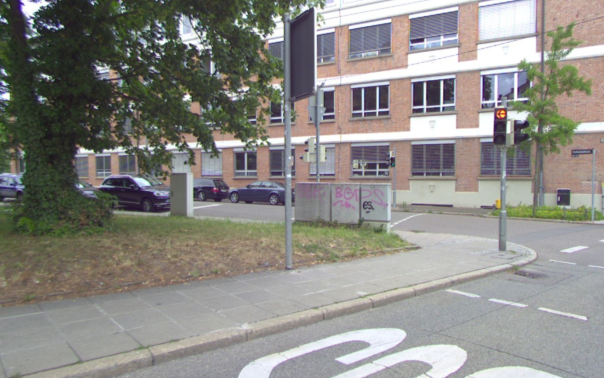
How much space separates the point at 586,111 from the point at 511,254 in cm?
1728

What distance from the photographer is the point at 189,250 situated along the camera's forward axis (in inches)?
283

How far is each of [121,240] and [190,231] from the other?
2100 millimetres

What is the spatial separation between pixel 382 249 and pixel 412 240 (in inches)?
63.9

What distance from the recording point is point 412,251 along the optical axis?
9.51 metres

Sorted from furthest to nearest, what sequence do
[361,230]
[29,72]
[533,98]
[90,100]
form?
[533,98]
[361,230]
[90,100]
[29,72]

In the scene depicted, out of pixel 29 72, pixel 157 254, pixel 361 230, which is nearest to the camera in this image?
pixel 157 254

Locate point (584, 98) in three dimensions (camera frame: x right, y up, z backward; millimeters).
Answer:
(14335, 4398, -22483)

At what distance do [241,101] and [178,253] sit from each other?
167 inches

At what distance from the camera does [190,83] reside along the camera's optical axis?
298 inches

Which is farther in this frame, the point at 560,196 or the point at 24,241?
the point at 560,196

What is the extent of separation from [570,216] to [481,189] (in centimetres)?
619

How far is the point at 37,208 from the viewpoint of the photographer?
26.5 ft

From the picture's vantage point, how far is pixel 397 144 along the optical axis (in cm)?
2692

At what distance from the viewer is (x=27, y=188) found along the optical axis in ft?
25.9

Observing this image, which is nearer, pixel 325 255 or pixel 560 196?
pixel 325 255

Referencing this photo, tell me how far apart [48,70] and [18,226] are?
2824 millimetres

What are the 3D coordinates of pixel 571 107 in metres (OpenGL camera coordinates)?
(13.84, 4.02, -22.77)

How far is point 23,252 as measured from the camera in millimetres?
6109

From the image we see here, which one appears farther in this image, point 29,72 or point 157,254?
point 29,72

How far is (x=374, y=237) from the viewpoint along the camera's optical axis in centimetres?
1020

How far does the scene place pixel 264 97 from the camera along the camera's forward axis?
29.6ft

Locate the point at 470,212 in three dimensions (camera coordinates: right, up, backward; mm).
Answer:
(8504, -1110, -22237)
